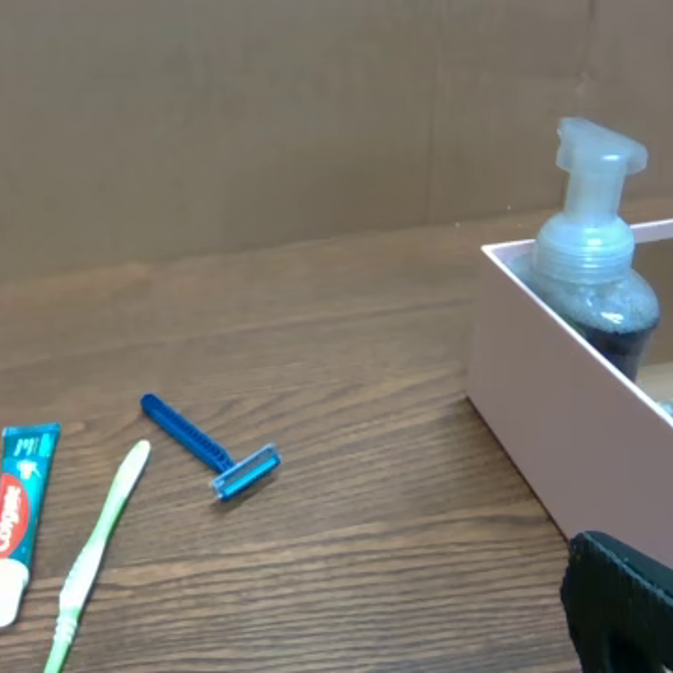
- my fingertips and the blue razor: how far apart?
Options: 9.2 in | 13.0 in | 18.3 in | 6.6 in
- 9.2 in
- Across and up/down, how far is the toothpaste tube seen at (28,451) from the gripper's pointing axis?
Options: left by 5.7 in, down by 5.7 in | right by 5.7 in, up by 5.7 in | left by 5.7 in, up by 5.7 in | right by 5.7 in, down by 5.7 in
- left by 5.7 in, down by 5.7 in
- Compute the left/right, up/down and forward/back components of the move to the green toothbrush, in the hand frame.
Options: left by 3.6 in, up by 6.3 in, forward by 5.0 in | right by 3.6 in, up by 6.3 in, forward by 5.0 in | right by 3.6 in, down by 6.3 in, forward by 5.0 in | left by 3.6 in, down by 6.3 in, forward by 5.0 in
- left by 3.6 in, down by 6.3 in, forward by 5.0 in
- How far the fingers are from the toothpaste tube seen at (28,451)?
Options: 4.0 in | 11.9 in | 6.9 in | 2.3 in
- 11.9 in
